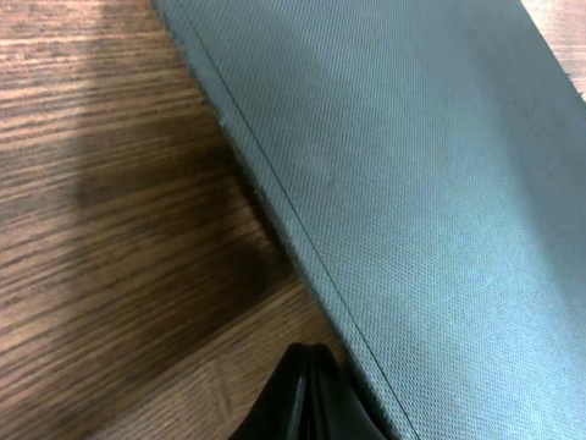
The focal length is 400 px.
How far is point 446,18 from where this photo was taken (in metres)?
0.142

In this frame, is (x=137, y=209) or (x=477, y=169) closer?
(x=137, y=209)

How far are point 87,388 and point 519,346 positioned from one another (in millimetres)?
104

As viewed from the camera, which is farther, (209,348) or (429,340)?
(209,348)

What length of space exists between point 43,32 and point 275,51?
0.153ft

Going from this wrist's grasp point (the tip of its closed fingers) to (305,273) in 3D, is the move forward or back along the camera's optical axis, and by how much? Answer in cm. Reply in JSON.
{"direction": "back", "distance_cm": 1.8}

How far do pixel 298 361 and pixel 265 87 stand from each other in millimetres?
59

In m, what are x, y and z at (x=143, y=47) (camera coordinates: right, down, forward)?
(-0.034, -0.039, 0.092)

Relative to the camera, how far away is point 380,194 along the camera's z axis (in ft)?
0.306

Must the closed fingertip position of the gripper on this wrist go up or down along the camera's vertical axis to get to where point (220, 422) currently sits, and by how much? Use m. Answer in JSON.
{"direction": "down", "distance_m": 0.023}

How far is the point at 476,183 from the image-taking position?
115 millimetres

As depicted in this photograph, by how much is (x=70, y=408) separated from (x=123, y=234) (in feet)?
0.128

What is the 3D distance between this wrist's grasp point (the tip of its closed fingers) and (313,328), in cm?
3.7

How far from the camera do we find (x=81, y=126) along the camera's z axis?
8.5 cm

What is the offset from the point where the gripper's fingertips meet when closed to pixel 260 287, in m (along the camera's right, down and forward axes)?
(-0.013, -0.014, 0.021)

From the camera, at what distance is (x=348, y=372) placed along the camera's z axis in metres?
0.078

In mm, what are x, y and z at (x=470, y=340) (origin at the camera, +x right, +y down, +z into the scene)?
(42, 28, 91)

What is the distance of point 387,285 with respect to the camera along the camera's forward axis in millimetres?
85

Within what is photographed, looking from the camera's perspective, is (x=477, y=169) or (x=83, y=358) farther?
(x=477, y=169)

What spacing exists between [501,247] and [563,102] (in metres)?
0.111

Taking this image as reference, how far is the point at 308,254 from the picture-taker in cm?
7.8

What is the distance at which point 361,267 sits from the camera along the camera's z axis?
0.083m

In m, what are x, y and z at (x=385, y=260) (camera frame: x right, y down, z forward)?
(0.020, 0.009, 0.087)

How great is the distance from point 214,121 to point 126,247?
3.8cm

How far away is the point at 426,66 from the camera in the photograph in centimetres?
12.4
